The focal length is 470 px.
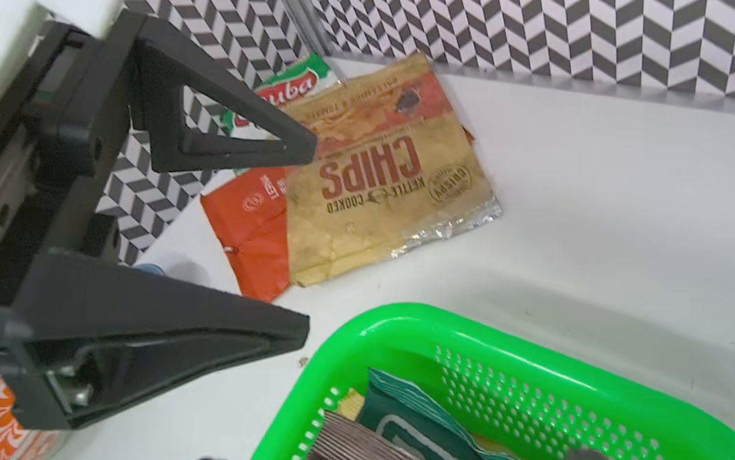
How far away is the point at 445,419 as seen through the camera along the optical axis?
26.7 centimetres

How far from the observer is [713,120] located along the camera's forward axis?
426mm

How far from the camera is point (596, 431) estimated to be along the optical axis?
9.96 inches

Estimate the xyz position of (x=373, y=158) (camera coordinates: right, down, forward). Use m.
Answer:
(0.009, -0.073, 0.506)

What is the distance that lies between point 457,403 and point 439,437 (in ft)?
0.202

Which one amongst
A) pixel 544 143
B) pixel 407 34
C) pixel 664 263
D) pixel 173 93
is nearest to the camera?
pixel 173 93

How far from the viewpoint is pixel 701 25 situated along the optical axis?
15.17 inches

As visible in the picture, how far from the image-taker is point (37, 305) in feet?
0.378

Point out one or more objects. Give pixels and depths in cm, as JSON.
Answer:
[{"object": "tan CHIPS bag", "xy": [386, 186], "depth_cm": 48.3}, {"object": "orange bag", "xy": [253, 230], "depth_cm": 52.3}]

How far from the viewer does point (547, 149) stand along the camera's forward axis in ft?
1.557

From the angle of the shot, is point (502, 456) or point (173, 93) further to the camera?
point (502, 456)

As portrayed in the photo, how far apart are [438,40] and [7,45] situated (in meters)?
0.540

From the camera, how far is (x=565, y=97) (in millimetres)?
508

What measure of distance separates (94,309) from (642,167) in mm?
448

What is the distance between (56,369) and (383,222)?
350 mm

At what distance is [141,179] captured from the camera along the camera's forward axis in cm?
63.7

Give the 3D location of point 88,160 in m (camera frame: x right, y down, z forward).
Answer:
(-0.091, -0.021, 0.151)

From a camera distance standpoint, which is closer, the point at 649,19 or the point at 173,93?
the point at 173,93
